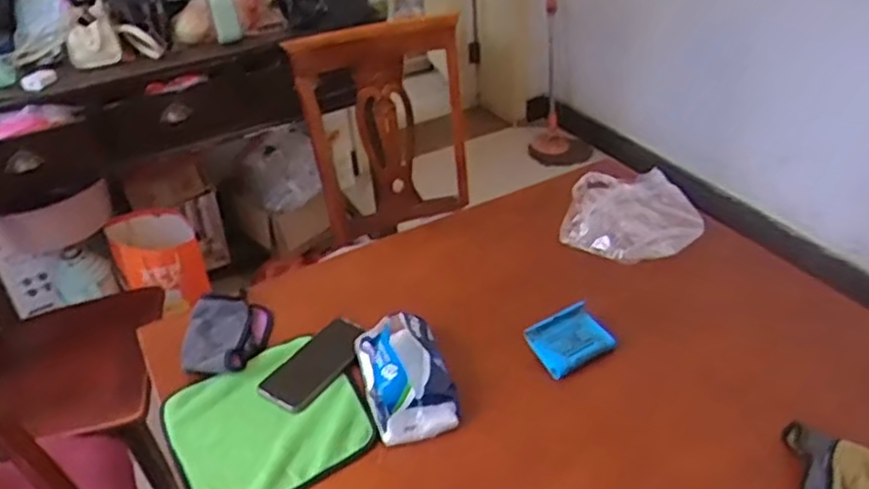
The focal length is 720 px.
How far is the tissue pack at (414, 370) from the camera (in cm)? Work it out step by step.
Edge pixels: (386, 316), (429, 438)
Real span ≈ 16.0 cm
Apparent span = sqrt((429 - 386)^2 + (438 - 316)^2) = 129 px
Depth = focal length * real span / apparent span = 720 * 16.0 / 129 = 89.3 cm
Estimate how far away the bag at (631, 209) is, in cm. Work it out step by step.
Edge pixels: (559, 228), (704, 220)
Real span ≈ 23.5 cm
Apparent span = sqrt((704 - 559)^2 + (228 - 220)^2) = 145 px
Depth = focal length * real span / apparent span = 720 * 23.5 / 145 = 116.7 cm
